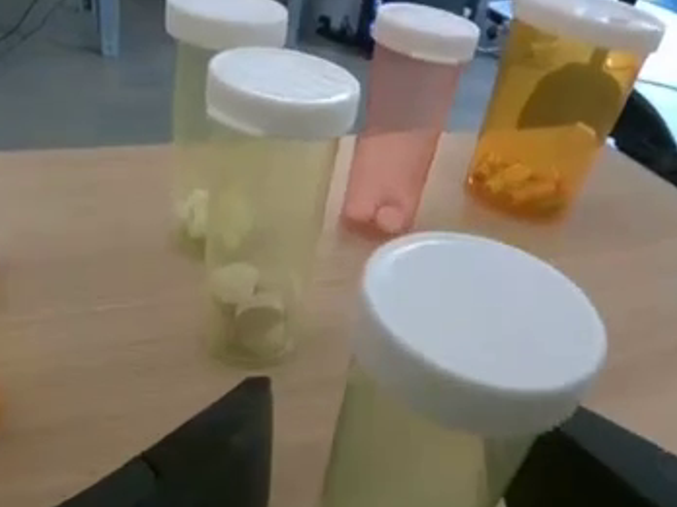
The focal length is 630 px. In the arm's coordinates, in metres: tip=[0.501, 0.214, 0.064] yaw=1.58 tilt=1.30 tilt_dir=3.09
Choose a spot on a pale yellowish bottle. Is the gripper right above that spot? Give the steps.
Pale yellowish bottle: at (442, 426)
Where the gripper would land: (352, 475)
Error right in the image ≈ -0.005 m, ignoring height (the point only appears right of the landing spot because of the viewpoint)
Error up in the image ≈ -0.036 m, ignoring height (the point only appears above the landing spot because of the viewpoint)
Image right, in the arm's axes = (cos(yaw), sin(yaw)) = (cos(1.58), sin(1.58)) = (-0.009, 1.000)
Image up, in the arm's axes = (-sin(yaw), cos(yaw)) = (-1.000, -0.009)
Move = error right * image right + error up * image up = -0.005 * (-0.009, 1.000) + (-0.036) * (-1.000, -0.009) = (0.036, -0.005) m
Goal = tip + move = (0.501, 0.214) + (0.036, -0.005) = (0.537, 0.209) m
Length of the move = sqrt(0.036^2 + (-0.005)^2) = 0.036 m
Lined up (within 0.02 m)? 0.036 >= 0.02, so no
